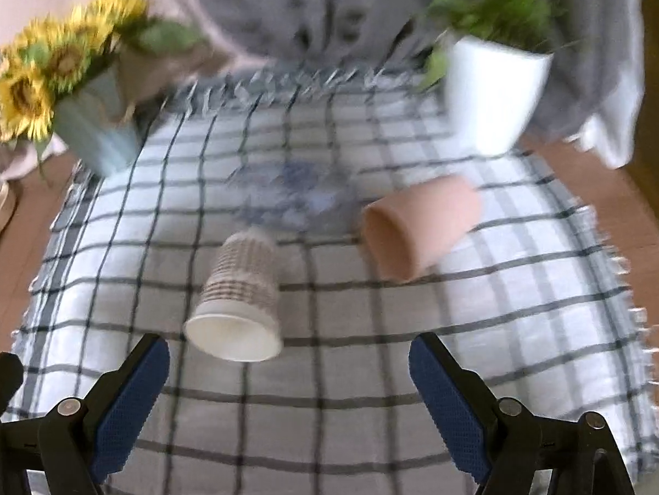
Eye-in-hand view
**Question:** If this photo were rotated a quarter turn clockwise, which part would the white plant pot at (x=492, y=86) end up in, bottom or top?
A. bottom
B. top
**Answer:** A

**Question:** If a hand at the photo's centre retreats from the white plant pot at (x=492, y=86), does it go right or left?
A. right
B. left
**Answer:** B

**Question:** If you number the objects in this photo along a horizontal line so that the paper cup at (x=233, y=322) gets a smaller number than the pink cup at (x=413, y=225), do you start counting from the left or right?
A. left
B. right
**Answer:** A

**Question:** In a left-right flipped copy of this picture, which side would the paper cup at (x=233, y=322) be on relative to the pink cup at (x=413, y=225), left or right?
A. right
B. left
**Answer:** A

